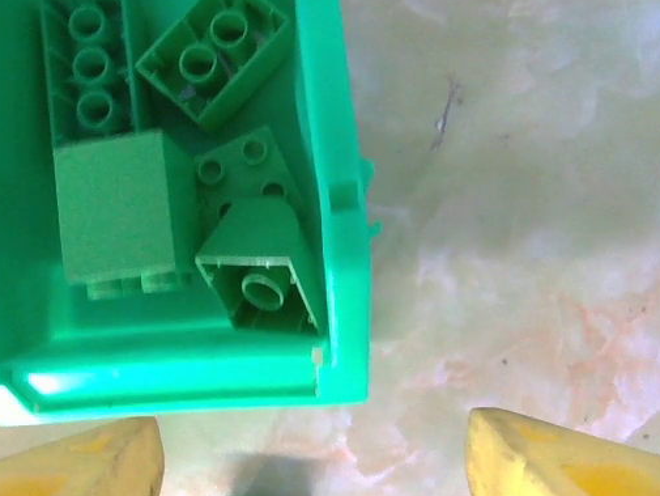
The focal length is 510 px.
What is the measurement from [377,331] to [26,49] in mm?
162

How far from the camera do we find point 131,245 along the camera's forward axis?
5.32 inches

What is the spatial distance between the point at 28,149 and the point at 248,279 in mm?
96

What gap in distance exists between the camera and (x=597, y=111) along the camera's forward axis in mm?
191

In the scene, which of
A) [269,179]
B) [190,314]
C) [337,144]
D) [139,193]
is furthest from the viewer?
[190,314]

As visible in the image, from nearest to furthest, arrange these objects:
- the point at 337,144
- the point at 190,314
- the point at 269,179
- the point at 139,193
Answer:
1. the point at 337,144
2. the point at 139,193
3. the point at 269,179
4. the point at 190,314

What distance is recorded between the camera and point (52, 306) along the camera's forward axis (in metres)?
0.180

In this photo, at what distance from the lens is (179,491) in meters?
0.188

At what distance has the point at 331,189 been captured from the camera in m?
0.115

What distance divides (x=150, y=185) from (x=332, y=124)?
0.055 metres

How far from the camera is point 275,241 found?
5.56 inches

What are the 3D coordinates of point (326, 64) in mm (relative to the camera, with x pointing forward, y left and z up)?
(117, 1, 42)

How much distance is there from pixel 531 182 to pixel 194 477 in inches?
6.55

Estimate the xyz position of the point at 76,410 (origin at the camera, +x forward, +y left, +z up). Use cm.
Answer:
(15.5, 7.9, -5.0)

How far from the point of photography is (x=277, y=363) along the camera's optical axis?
0.147 metres

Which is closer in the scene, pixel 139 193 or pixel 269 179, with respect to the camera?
pixel 139 193

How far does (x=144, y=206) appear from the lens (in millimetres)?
136

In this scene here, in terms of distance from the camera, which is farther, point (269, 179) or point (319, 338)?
point (269, 179)

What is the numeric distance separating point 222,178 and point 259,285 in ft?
0.139

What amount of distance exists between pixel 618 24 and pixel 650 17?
1.1cm

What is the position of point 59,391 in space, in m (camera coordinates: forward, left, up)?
(0.150, 0.082, -0.044)

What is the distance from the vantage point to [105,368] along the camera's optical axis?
0.146m

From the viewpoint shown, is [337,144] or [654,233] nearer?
[337,144]
